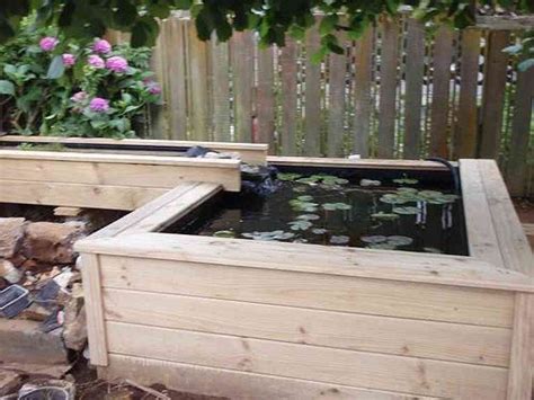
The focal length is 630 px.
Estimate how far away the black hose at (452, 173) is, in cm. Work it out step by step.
Opposite edges: (427, 157), (460, 194)
Real span ≈ 25.2 cm
Span in the image = √((460 - 427)² + (194 - 157)²) = 50 px
Distance = focal length × real span / span in the image = 630 × 25.2 / 50 = 317.5 cm
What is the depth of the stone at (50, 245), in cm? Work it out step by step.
Opposite edges: (24, 234), (84, 234)
Real span ≈ 24.4 cm
Span in the image = 84 - 24 = 60 px
Distance = focal length × real span / span in the image = 630 × 24.4 / 60 = 256.2 cm
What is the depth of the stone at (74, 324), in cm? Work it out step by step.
Opposite edges: (75, 297), (74, 350)
Real span ≈ 18.3 cm
Span in the image = √((75 - 74)² + (350 - 297)²) = 53 px
Distance = focal length × real span / span in the image = 630 × 18.3 / 53 = 217.5 cm
